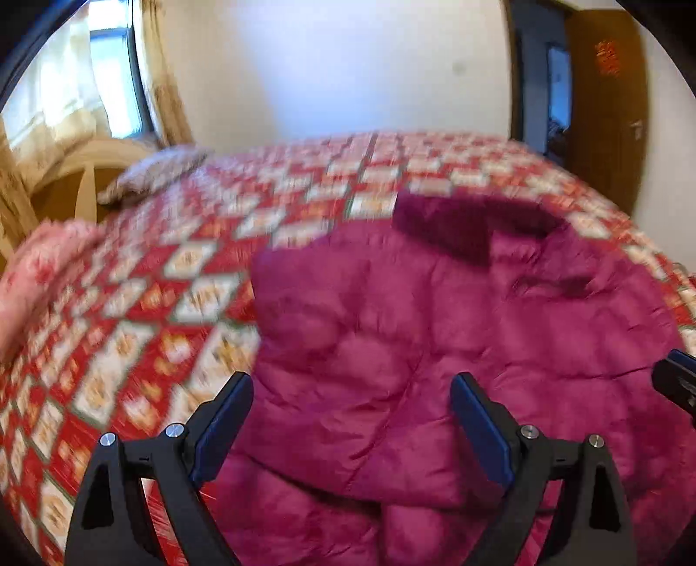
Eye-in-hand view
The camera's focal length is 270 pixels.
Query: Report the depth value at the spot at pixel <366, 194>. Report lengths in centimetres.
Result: ~43.4 cm
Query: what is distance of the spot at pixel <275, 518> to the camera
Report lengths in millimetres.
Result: ~100 mm
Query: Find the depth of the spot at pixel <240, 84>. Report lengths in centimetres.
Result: ~142.7 cm
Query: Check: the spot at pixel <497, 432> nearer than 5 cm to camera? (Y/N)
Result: N
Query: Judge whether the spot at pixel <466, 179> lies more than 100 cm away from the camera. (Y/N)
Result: N
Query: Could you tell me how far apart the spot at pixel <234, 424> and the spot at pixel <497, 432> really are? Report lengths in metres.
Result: ~0.093 m
